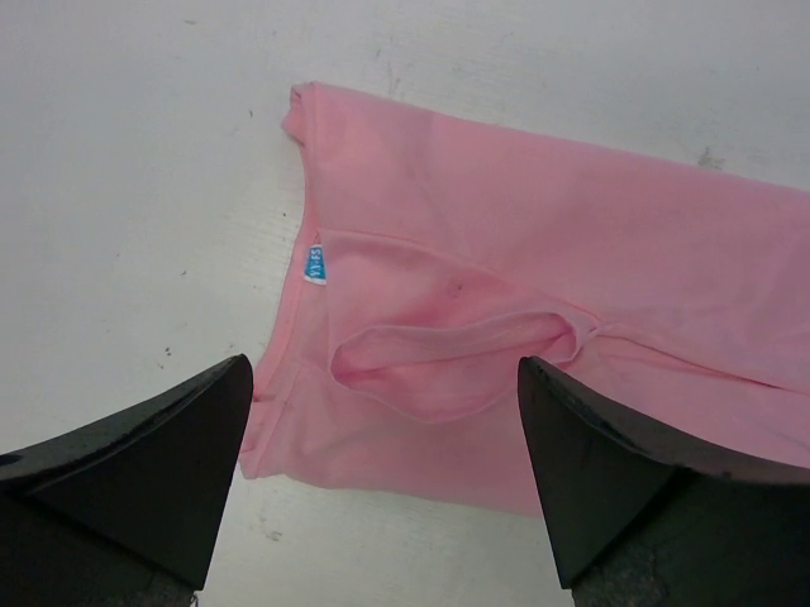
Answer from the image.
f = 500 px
Can you tell me the distance from the gripper's fingers to the small pale blue neck label? No need to be exact. Write numbers in words. Write "none" for anything that's not in the picture.
=> eighteen centimetres
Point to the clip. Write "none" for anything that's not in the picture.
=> none
Locate the t-shirt with one point. Write "none" for anything that's not in the picture.
=> <532, 253>
